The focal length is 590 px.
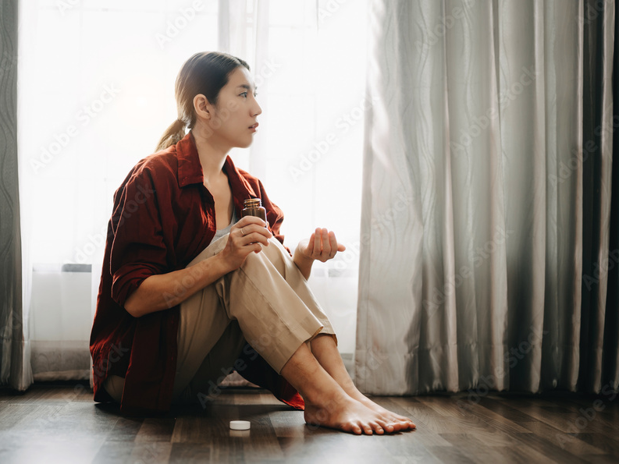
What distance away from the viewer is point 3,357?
74.2 inches

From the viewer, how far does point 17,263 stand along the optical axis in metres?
1.91

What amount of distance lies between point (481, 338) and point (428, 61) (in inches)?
40.1

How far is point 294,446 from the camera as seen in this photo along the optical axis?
127 cm

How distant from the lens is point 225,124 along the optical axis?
5.57 ft

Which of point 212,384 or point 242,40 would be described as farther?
point 242,40

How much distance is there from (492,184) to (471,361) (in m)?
0.64

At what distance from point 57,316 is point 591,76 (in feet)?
7.01

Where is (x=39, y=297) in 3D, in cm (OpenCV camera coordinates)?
(-95, 23, 201)

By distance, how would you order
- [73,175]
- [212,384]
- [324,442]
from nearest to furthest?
[324,442] → [212,384] → [73,175]

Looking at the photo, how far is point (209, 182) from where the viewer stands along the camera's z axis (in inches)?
67.6

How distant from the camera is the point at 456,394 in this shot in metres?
2.07

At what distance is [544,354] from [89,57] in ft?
6.40

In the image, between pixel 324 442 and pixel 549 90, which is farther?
pixel 549 90

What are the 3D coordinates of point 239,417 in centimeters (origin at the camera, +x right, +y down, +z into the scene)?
(-19, 50, 157)

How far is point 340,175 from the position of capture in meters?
2.17

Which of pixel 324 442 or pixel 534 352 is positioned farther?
pixel 534 352

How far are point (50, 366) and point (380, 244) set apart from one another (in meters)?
1.23

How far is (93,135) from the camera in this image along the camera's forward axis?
6.66 ft

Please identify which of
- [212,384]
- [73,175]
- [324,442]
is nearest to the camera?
[324,442]

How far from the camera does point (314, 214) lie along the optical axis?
2125 mm

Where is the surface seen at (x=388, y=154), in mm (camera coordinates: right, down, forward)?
(279, -277, 2105)

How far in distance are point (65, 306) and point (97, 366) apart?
575 mm
